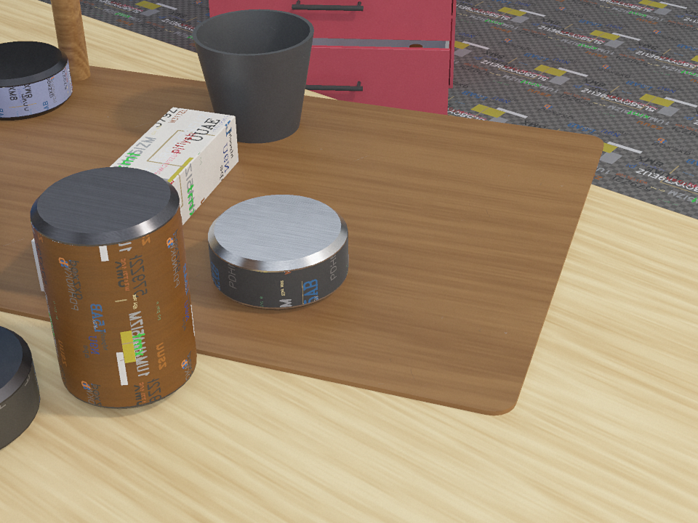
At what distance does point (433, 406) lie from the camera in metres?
0.60

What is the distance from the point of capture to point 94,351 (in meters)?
0.57

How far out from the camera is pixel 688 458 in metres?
0.57

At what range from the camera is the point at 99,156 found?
837mm

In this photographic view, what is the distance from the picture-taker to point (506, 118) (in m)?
2.48

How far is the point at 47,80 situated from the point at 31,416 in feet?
1.23

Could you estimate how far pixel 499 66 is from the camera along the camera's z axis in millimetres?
2713

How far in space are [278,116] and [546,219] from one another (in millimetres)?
218

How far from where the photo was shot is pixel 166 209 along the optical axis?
55.8 centimetres

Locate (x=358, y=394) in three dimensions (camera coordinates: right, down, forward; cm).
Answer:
(0.5, 7.2, 61.1)

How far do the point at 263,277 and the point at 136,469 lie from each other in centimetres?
14.2

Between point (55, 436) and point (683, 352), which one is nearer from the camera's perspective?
point (55, 436)

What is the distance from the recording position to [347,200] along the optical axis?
2.556 feet

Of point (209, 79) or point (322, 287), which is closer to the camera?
point (322, 287)

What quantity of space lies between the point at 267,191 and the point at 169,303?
0.23 meters

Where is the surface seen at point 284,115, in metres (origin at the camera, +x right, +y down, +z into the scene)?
(-0.048, -0.109, 0.843)

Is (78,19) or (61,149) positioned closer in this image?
(61,149)
